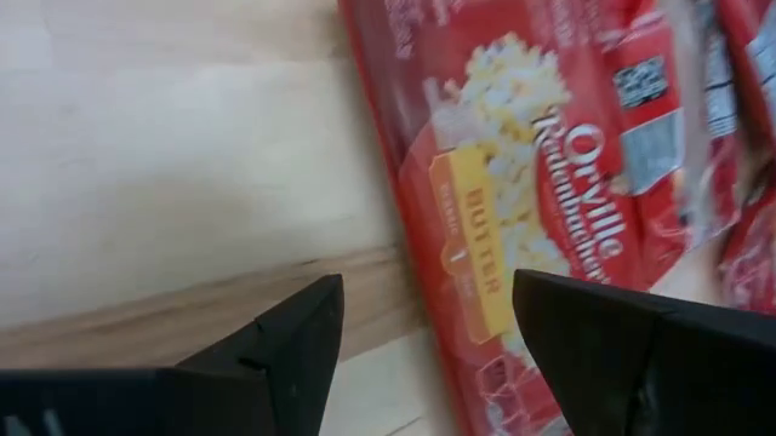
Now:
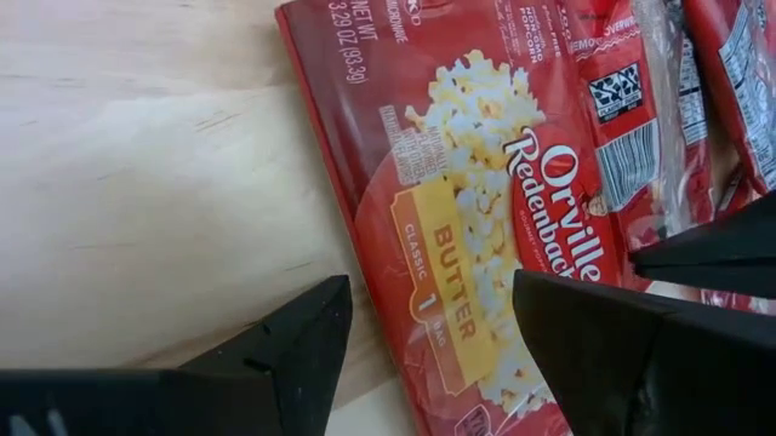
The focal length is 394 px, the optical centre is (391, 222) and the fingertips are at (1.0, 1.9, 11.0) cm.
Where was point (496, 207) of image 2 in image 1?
[523, 177]
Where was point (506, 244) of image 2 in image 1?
[531, 212]
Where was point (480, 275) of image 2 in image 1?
[506, 237]
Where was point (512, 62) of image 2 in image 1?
[542, 46]
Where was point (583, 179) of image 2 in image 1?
[606, 159]
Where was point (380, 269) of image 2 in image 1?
[418, 222]
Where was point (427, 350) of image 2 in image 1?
[456, 300]
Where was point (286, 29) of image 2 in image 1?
[346, 9]
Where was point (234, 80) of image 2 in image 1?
[301, 51]
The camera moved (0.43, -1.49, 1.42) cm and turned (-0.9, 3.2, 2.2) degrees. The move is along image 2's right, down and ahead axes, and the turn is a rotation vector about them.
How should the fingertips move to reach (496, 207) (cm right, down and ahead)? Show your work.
In image 1: (523, 177)
Lens distortion: small
Without the rotation = (523, 177) rotated by (0.9, -3.2, -2.2) degrees = (497, 167)
Shift in y = 167 - 207 = -40 px
Pixels from centre = 167 - 222 = -55 px
Depth = (focal length * move down - pixels from centre * move ahead) / shift = (394 * (-1.49) - (-55) * 1.42) / (-40) = (-587.06 - (-78.1)) / (-40) = -508.96 / (-40) = 12.7 cm
Right of the camera = (x - centre x) * depth / focal length = (496 - 391) * 12.7 / 394 = 3.4 cm
Down from the camera = (y - centre y) * depth / focal length = (207 - 222) * 12.7 / 394 = -0.5 cm
From the fingertips = (right, down, depth) - fingertips = (3.4, -0.5, 12.7) - (1.0, 1.9, 11.0) = (2.4, -2.4, 1.7) cm
Would the fingertips close on that exact spot? no
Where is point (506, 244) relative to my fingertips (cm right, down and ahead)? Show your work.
In image 1: (531, 212)
Lens distortion: small
Without the rotation = (531, 212) rotated by (0.9, -3.2, -2.2) degrees = (506, 201)
Shift in y = 201 - 244 = -43 px
Pixels from centre = 201 - 222 = -21 px
Depth = (focal length * move down - pixels from centre * move ahead) / shift = (394 * (-1.49) - (-21) * 1.42) / (-43) = (-587.06 - (-29.82)) / (-43) = -557.24 / (-43) = 13.0 cm
Right of the camera = (x - centre x) * depth / focal length = (506 - 391) * 13.0 / 394 = 3.8 cm
Down from the camera = (y - centre y) * depth / focal length = (244 - 222) * 13.0 / 394 = 0.7 cm
From the fingertips = (right, down, depth) - fingertips = (3.8, 0.7, 13.0) - (1.0, 1.9, 11.0) = (2.8, -1.2, 2.0) cm
Would the fingertips close on that exact spot? no
